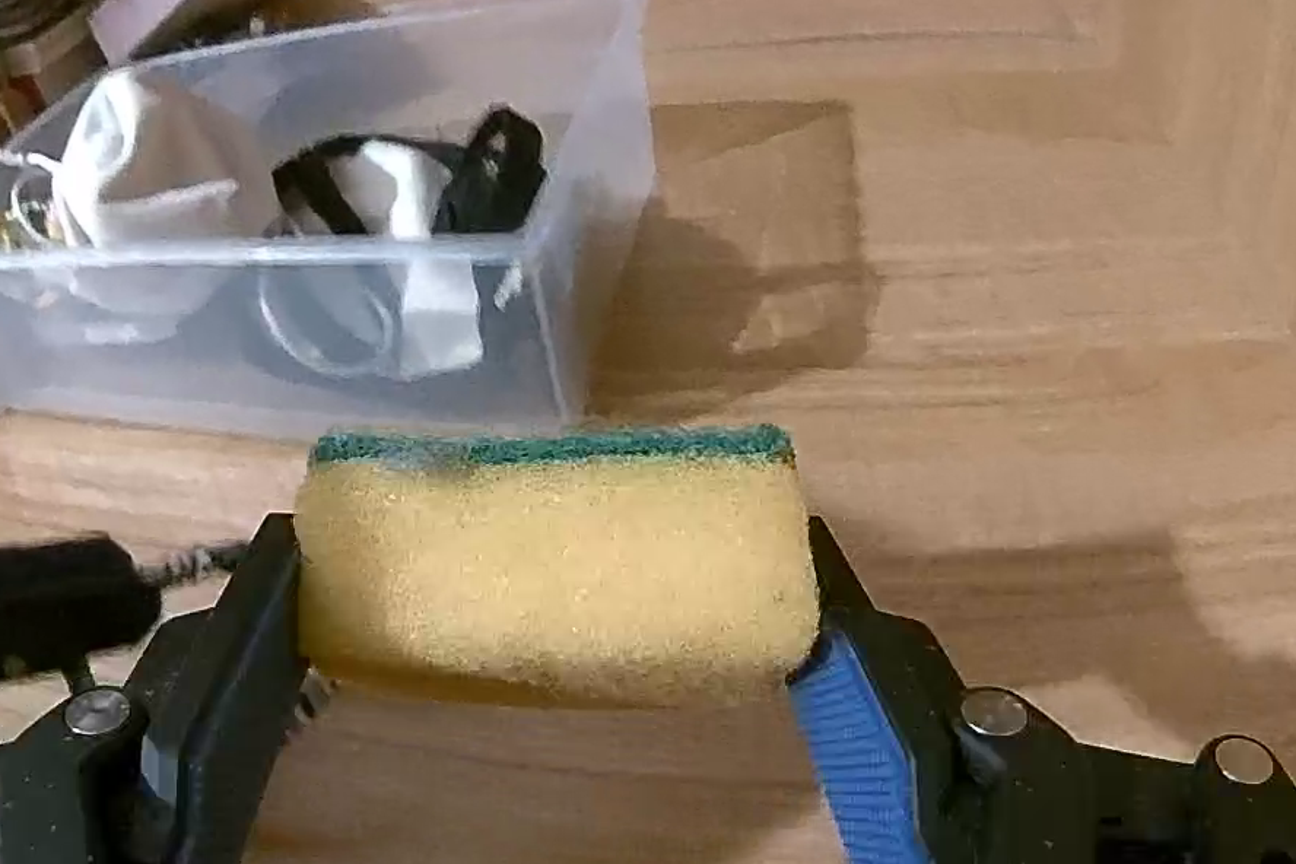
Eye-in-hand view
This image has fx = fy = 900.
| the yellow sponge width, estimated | 3.1 cm |
